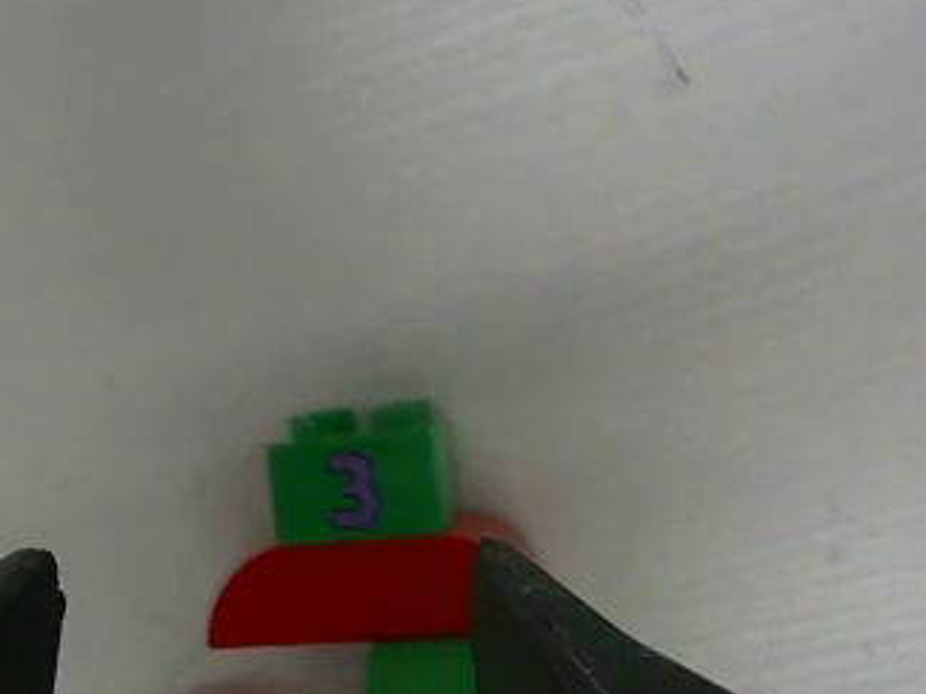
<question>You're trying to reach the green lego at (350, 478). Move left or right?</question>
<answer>right</answer>
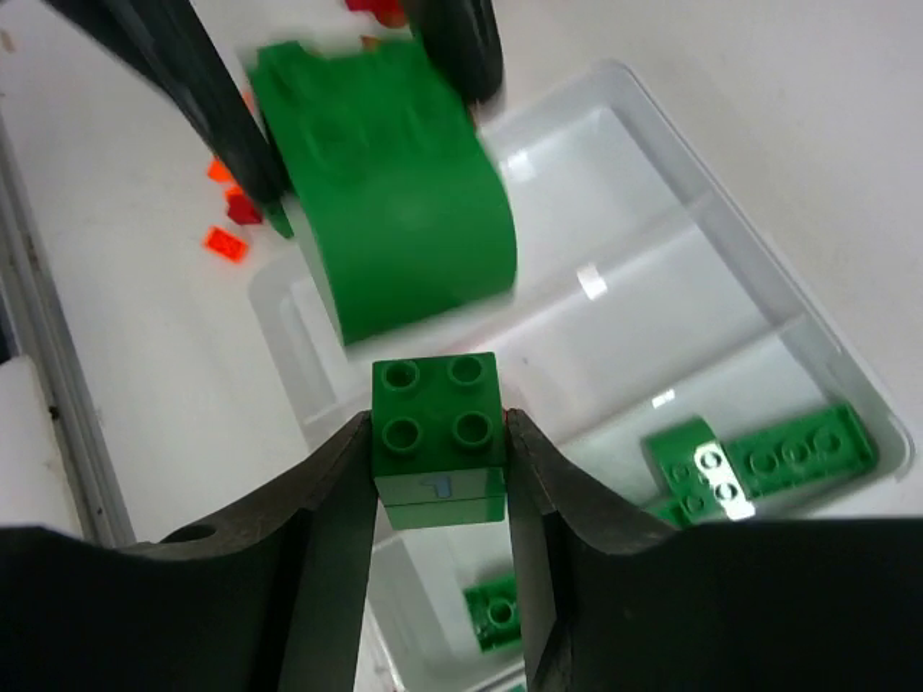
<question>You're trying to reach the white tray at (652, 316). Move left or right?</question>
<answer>right</answer>
